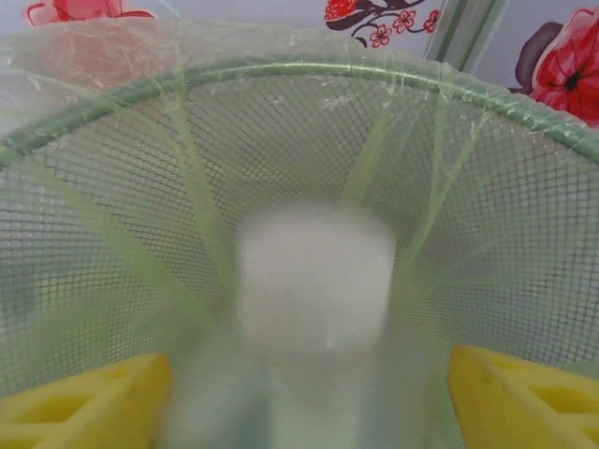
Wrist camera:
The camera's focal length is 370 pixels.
### fingertips to the bin at <280, 79>, forward component along the gripper's pointing direction only?
8.1 cm.

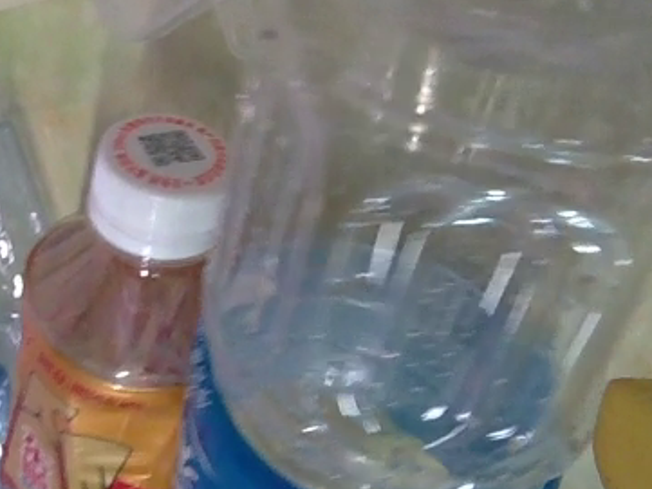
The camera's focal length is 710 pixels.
### fingertips to the amber bottle at <109, 383>, forward component along the gripper's pointing direction only?
4.4 cm.

